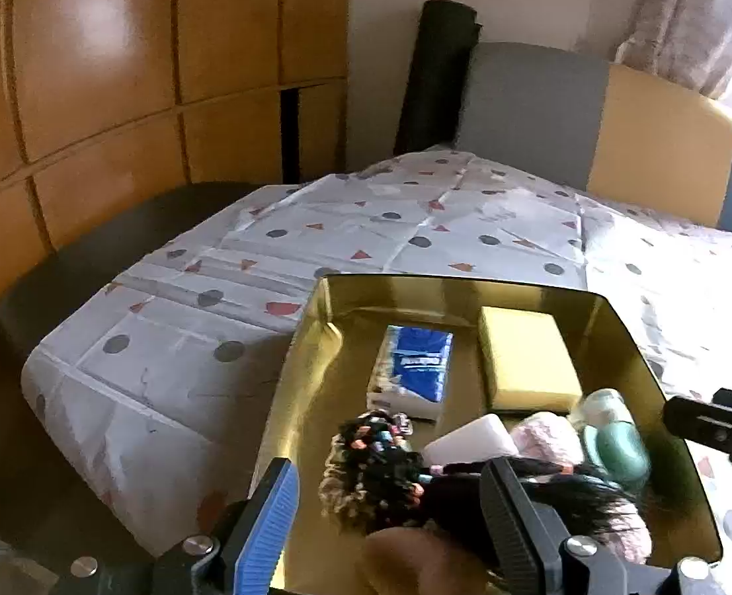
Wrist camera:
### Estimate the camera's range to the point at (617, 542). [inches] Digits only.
6.4

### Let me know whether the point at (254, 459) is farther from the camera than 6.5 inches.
Yes.

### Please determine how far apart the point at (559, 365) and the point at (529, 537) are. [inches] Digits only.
9.8

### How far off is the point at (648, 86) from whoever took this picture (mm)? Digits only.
762

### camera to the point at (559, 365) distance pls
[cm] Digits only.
29.2

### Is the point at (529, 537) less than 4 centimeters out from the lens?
No.

